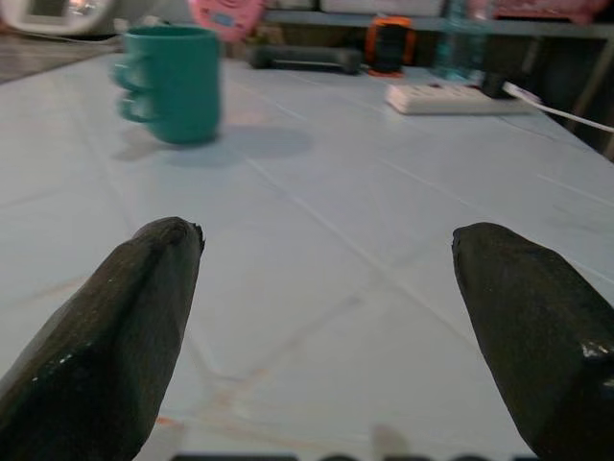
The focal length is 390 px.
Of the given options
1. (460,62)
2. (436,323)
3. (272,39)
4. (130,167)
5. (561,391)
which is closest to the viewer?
(561,391)

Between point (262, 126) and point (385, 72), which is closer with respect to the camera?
point (262, 126)

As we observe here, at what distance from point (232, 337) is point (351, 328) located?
2.24 inches

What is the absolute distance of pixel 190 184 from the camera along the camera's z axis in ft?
1.002

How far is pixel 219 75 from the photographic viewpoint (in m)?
0.346

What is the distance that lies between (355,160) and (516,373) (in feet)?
0.989

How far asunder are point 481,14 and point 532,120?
0.230 metres

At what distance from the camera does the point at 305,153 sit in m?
0.370

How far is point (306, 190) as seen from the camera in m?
0.308

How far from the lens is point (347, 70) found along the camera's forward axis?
0.656 m

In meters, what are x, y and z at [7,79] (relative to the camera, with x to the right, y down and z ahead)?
(-0.442, -0.210, 0.567)

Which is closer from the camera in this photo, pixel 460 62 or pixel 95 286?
pixel 95 286

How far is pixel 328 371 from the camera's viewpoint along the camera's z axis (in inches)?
6.64

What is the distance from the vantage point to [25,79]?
1.901ft

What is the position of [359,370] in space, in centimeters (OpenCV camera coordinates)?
(2.1, 6.4, 16.9)

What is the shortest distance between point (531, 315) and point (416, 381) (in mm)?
110

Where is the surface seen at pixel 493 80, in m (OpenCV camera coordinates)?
(0.230, -0.180, 0.489)

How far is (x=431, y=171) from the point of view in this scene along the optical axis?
34.9 cm

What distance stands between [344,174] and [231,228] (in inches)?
4.80

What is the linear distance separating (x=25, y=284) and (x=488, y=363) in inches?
8.77

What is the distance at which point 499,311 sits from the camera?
79 mm

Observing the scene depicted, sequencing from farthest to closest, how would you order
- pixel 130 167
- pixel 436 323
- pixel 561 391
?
pixel 130 167
pixel 436 323
pixel 561 391

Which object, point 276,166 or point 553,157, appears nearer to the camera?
point 276,166
